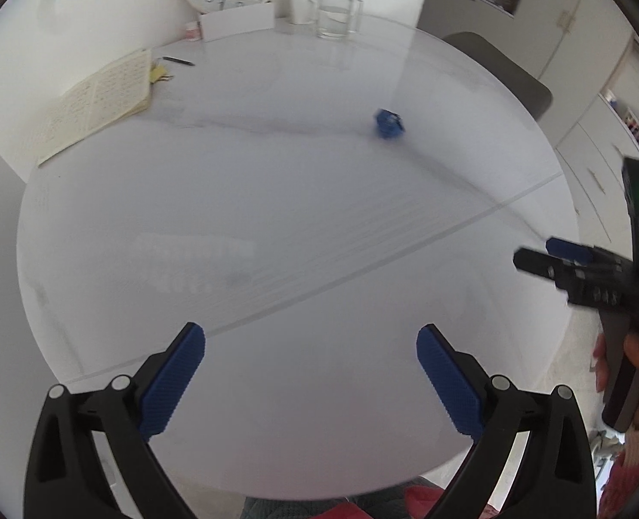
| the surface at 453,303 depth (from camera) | 10.1 inches |
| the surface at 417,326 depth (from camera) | 9.6 inches |
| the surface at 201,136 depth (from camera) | 12.4 inches |
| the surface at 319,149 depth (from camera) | 12.5 inches |
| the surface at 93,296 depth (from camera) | 8.5 inches |
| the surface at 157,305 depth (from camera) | 8.9 inches |
